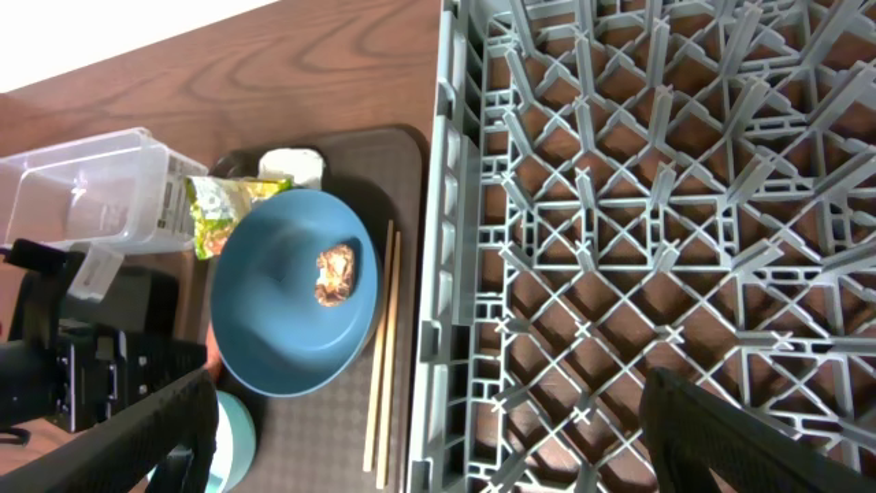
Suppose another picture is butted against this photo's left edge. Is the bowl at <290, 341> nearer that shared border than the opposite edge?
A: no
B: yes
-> B
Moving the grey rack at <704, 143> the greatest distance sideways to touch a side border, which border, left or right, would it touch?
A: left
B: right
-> A
